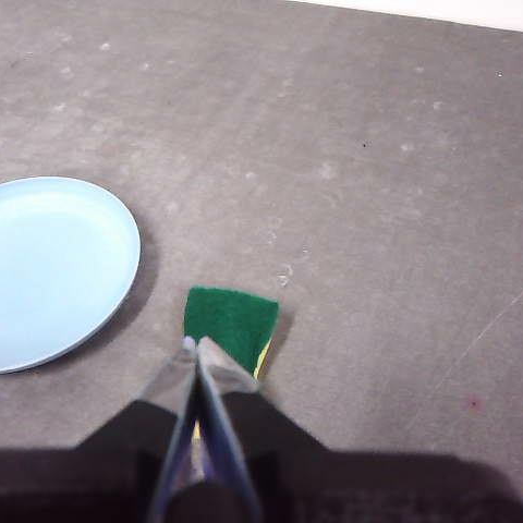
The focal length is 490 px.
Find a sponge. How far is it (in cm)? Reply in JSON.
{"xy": [236, 318], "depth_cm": 34.5}
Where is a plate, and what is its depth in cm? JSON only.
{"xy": [13, 277], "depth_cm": 42.0}
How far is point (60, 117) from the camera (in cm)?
57.1
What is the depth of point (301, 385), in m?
0.349
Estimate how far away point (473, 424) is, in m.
0.324
